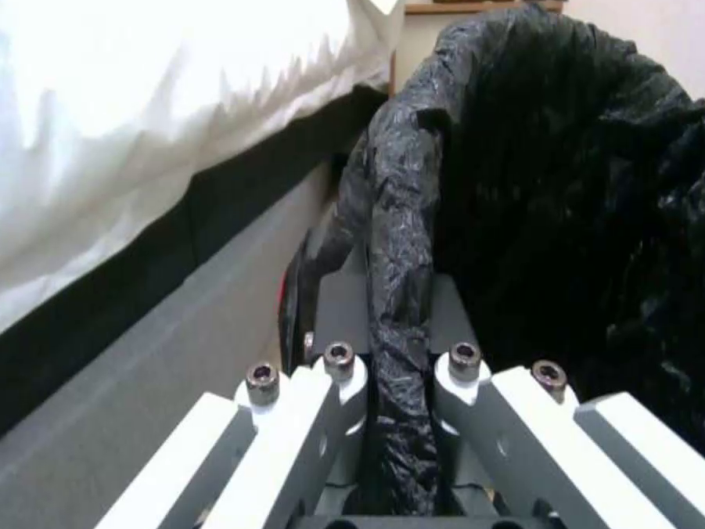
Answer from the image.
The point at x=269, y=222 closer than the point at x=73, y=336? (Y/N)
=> N.
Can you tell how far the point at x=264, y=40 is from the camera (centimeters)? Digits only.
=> 51.6
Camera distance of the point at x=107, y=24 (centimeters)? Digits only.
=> 31.5
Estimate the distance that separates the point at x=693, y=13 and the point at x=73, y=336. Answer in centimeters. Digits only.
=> 143.7
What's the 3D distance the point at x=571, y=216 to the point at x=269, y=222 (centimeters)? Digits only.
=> 55.1
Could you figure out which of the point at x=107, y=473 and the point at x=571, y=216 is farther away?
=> point at x=107, y=473
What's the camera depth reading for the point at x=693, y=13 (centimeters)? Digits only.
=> 101.1
